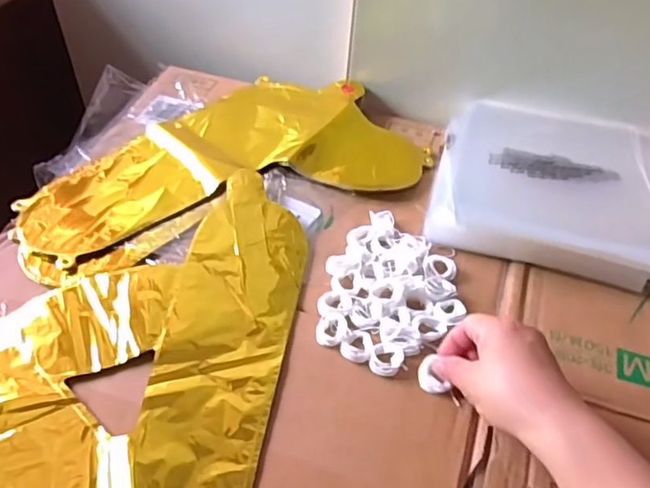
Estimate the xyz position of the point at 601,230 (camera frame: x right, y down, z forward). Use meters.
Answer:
(0.263, -0.010, 0.585)

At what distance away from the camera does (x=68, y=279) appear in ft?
1.72

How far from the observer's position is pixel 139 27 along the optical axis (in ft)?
2.82

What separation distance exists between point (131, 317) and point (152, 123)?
0.28 meters

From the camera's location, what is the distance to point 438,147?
2.287ft

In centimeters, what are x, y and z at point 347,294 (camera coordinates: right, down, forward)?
(1.9, 4.7, 52.7)

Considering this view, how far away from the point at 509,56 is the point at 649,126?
176 millimetres

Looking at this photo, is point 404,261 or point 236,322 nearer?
point 236,322

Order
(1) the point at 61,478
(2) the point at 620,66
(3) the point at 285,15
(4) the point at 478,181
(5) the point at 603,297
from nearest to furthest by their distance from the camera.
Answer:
(1) the point at 61,478 → (5) the point at 603,297 → (4) the point at 478,181 → (2) the point at 620,66 → (3) the point at 285,15

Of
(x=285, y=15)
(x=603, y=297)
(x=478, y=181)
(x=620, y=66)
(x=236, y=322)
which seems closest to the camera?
(x=236, y=322)

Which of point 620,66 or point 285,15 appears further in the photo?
point 285,15

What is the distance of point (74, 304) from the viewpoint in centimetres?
50.3

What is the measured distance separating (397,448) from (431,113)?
440 millimetres

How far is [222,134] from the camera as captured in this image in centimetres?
68.3

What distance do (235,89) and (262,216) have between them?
247mm

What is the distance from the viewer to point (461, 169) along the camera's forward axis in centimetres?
63.4

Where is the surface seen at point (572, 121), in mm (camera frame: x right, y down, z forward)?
(279, -135, 704)

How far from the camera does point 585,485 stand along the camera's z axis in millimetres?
334

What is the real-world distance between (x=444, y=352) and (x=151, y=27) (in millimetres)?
639

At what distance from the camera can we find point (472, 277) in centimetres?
56.3

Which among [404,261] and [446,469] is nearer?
[446,469]

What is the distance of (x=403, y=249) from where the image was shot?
22.56 inches

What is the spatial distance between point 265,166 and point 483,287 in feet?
0.85
